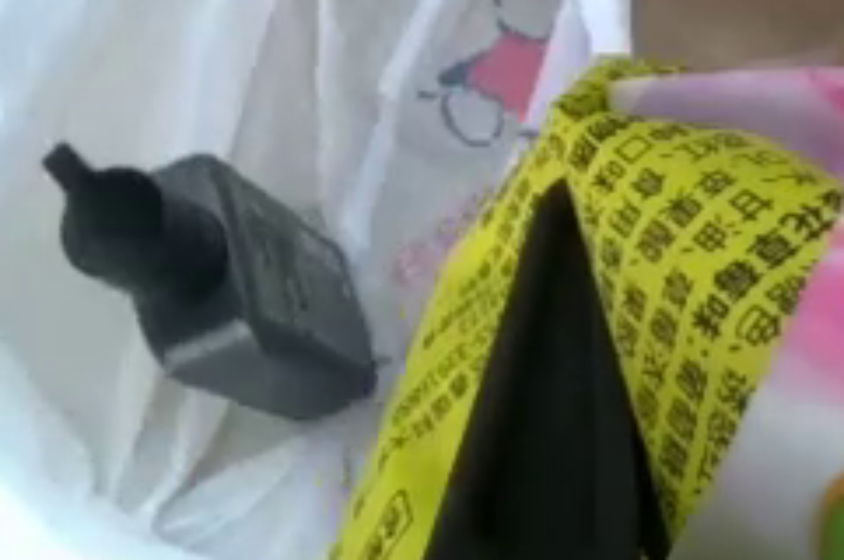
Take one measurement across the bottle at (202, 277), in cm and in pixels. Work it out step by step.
Physical size ≈ 5.8 cm
Endpoints: (144, 337), (277, 203)
Size in pixels = √((277 − 144)² + (337 − 203)²) = 189 px
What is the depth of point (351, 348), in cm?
38.1
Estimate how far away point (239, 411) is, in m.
0.409
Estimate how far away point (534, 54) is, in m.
0.434
